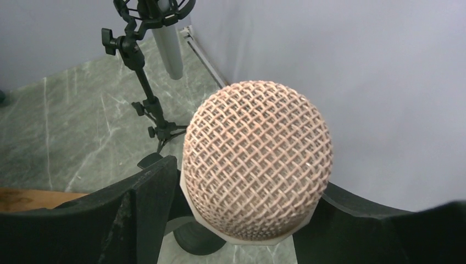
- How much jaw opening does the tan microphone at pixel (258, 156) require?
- Approximately 2.0 inches.
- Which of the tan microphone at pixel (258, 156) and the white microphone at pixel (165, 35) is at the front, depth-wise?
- The tan microphone.
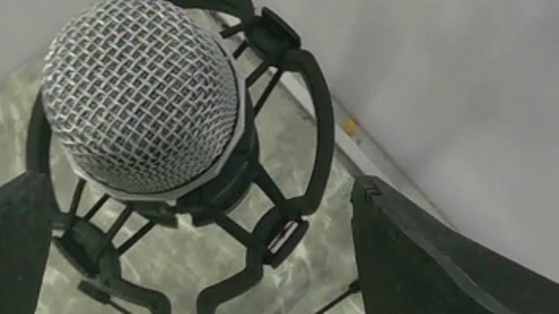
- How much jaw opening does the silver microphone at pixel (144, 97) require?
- Approximately 1.8 inches.
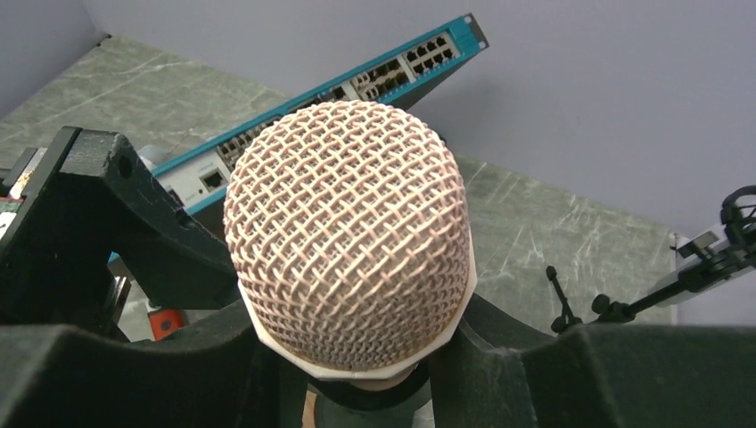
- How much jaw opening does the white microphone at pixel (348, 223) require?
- Approximately 1.8 inches.
